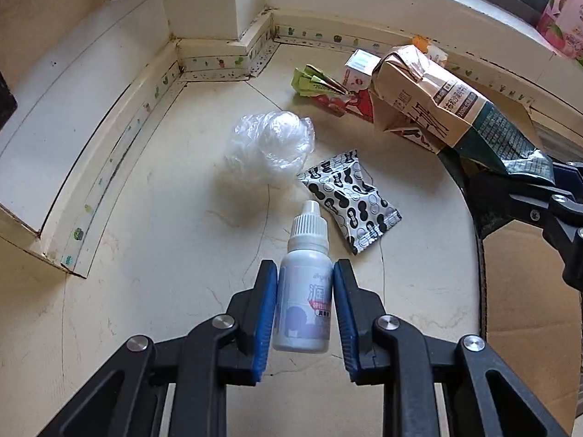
Reading the image line by line, starting at the top like a page of text, which of the green wrapper located at <310, 80> or the small white dropper bottle located at <304, 291> comes earlier? Return JSON. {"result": "the green wrapper"}
Would the small white dropper bottle located at <304, 291> need a longer hook than the black-and-white snack wrapper located at <350, 200> to pull it in to the camera? Return JSON. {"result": "no"}
Under the convention that brightness falls off with distance from the lens in a depth image, which object shows up more dimly, the black-and-white snack wrapper located at <350, 200> or the small white dropper bottle located at <304, 291>? Return JSON. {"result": "the black-and-white snack wrapper"}
